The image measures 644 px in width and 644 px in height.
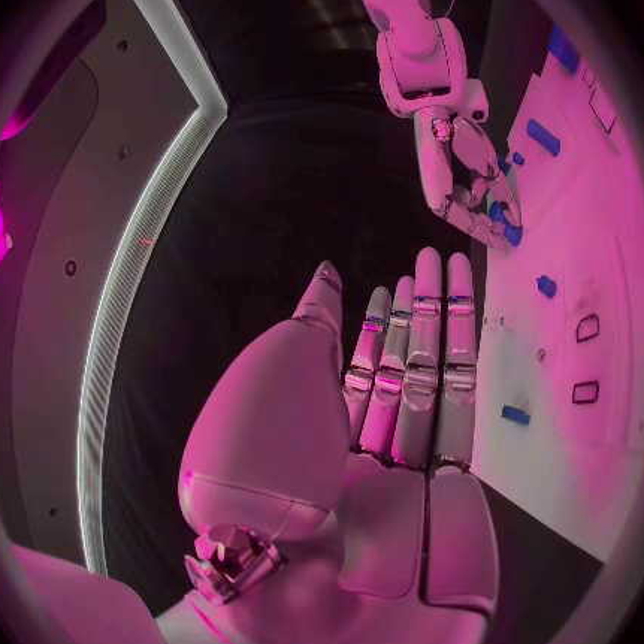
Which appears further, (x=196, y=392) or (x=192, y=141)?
(x=192, y=141)

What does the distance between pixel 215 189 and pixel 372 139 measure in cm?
80.2

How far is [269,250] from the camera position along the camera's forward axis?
73.8cm

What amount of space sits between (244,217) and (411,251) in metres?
0.68

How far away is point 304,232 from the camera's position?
72.5 cm

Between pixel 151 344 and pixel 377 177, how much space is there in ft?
3.86

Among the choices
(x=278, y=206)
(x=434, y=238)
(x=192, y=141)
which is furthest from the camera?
(x=192, y=141)

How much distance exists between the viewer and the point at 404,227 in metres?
0.66

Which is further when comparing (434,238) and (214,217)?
(214,217)

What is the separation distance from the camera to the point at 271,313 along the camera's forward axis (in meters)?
0.68

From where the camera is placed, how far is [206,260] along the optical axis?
0.80 m

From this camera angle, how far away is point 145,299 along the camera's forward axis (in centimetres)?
85.0

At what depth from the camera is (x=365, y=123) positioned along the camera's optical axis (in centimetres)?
80.1

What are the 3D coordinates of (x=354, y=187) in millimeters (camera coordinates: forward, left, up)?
(726, -129, 421)

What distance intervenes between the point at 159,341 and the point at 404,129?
139.8 centimetres

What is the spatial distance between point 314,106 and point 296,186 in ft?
1.71

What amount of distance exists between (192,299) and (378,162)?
3.009ft

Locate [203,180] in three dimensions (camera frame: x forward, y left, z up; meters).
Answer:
(0.956, 0.678, 0.668)

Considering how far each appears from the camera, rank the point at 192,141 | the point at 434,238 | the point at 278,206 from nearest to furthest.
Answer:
the point at 434,238 < the point at 278,206 < the point at 192,141

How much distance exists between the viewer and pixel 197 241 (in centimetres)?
84.1

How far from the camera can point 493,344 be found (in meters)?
0.21

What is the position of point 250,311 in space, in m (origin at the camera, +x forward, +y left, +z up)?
(0.699, 0.256, 0.031)

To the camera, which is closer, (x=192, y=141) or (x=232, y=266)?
(x=232, y=266)
